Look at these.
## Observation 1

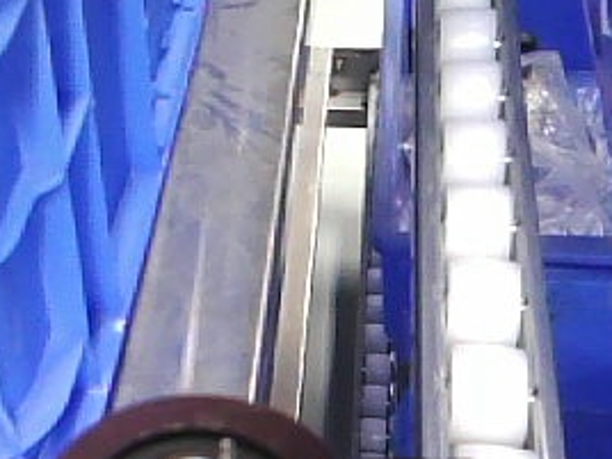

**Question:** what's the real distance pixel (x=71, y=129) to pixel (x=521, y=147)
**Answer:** 20.9 centimeters

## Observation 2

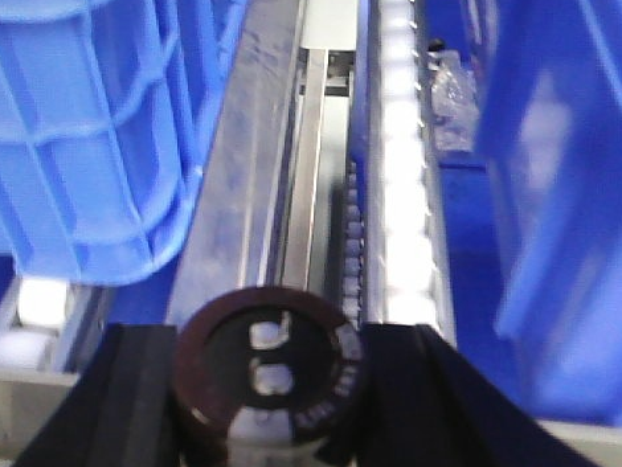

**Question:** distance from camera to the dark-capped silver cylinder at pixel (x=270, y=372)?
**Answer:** 9.5 centimeters

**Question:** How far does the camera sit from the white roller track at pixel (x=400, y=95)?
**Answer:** 40.8 centimeters

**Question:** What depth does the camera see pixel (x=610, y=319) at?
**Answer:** 20.3 centimeters

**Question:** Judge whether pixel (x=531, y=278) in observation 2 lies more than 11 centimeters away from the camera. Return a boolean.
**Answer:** true

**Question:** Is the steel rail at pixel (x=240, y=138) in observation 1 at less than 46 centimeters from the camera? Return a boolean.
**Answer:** true

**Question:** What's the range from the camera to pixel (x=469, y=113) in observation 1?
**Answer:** 43.0 centimeters

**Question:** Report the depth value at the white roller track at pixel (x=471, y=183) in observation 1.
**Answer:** 39.9 centimeters

